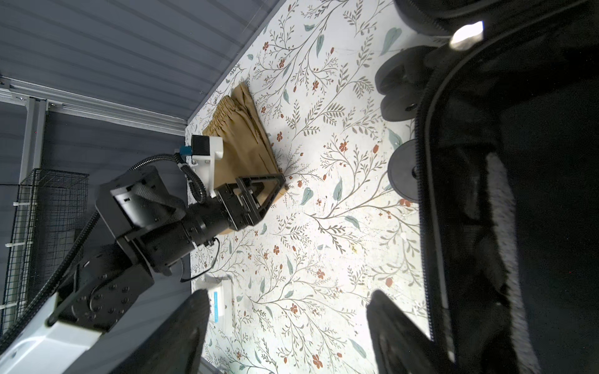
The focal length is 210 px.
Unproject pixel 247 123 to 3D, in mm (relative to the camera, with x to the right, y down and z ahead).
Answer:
(-90, -119, 453)

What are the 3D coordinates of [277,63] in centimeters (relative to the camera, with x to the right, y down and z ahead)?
(-2.3, -22.0, 41.4)

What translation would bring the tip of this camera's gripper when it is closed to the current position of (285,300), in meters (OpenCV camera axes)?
(-0.006, 0.147, 0.279)

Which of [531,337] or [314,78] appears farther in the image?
[314,78]

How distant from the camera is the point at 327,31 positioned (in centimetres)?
32.8

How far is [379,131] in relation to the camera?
0.26 metres

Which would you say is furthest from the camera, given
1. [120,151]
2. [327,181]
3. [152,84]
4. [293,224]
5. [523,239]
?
[120,151]

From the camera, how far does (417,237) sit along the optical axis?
0.23 metres

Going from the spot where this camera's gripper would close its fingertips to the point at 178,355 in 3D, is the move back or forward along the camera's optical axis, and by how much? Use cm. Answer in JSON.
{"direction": "back", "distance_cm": 2.3}

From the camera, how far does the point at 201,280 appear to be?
0.63m

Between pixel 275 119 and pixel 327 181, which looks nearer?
pixel 327 181

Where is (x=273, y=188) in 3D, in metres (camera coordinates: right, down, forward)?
(-0.025, 0.009, 0.347)

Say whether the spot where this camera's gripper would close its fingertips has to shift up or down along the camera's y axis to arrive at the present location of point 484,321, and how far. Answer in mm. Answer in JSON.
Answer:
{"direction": "down", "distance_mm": 33}

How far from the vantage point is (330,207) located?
1.024 feet

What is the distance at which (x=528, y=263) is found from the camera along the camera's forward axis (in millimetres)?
119

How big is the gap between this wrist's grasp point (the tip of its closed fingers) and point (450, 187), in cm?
12.6

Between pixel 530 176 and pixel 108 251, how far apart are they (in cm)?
39.8

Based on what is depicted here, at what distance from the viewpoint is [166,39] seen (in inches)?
19.49

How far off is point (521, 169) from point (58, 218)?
86.3cm

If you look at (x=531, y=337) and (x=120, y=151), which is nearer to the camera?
(x=531, y=337)

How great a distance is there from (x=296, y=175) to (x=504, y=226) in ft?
0.88

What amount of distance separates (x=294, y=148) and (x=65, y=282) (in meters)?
0.34

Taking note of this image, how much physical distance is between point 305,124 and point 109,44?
1.667 feet

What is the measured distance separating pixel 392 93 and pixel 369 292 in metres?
0.22

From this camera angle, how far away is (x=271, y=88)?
42.4 centimetres

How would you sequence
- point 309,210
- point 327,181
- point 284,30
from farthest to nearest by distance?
point 284,30 → point 309,210 → point 327,181

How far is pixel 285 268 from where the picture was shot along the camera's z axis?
1.229 ft
